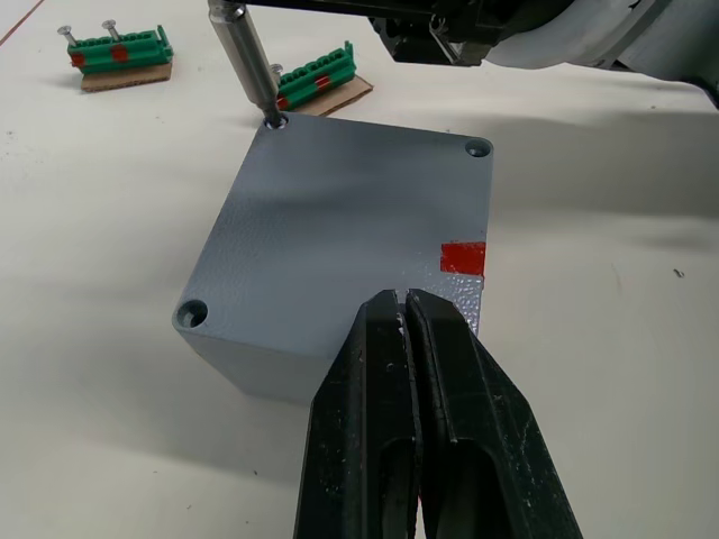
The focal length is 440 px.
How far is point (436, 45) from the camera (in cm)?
11.0
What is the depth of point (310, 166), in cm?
12.7
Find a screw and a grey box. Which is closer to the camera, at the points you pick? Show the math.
Screw: at (63, 30), depth ≈ 21.2 cm
Grey box: at (340, 212), depth ≈ 11.9 cm
Compare the depths: 11.9 < 21.2
Closer: grey box
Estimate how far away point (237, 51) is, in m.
0.11
